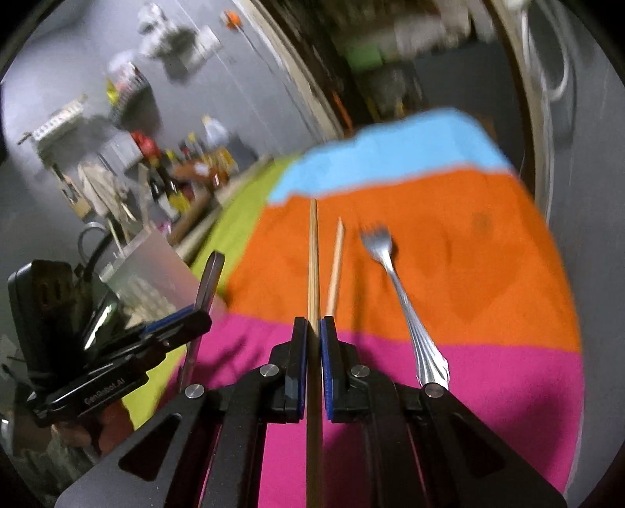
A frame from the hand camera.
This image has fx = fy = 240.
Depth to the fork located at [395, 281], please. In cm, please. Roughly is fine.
~17cm

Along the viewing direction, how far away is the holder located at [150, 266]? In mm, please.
~203mm

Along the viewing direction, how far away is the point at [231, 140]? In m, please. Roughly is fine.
~0.70m

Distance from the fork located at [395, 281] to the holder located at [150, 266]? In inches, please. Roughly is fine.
~9in

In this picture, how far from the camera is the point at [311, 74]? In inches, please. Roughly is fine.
~23in

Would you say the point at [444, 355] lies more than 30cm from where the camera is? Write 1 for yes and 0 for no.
0

